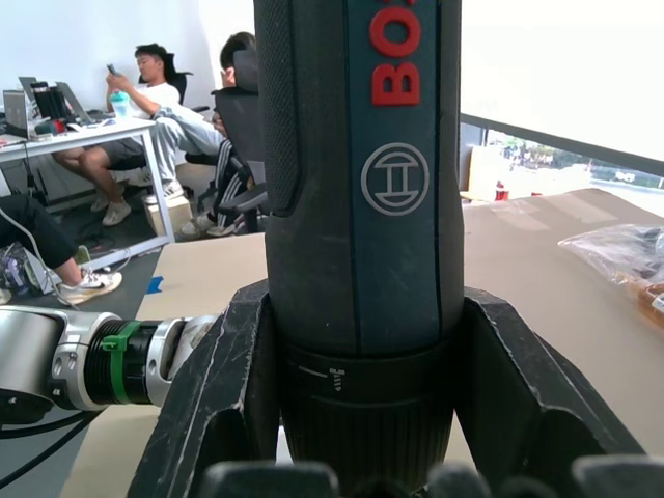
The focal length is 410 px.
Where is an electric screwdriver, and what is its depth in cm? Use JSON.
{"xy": [358, 77], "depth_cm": 6.1}
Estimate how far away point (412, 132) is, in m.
0.064
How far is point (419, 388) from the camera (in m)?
0.074
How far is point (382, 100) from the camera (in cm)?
6.2
